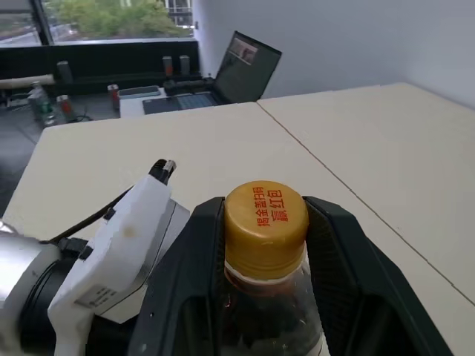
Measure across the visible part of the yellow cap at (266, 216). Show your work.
Actual span: about 3.2 cm
Endpoints: (266, 181), (266, 279)
Apparent span = 279 - 181 = 98 px
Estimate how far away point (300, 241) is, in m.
0.09
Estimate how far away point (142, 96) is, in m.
0.94
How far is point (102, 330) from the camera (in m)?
0.12
